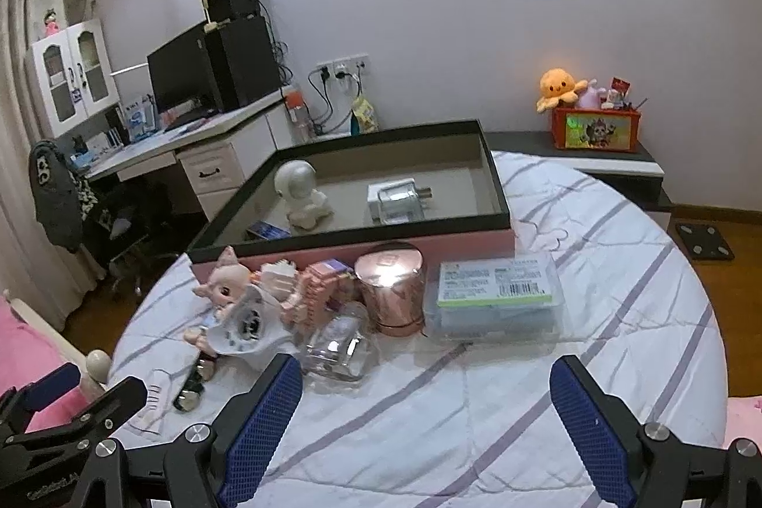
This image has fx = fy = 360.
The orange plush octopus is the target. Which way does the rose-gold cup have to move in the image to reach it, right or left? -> Right
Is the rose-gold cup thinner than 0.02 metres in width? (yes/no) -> No
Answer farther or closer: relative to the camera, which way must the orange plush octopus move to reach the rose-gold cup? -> Closer
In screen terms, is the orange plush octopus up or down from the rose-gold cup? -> Up
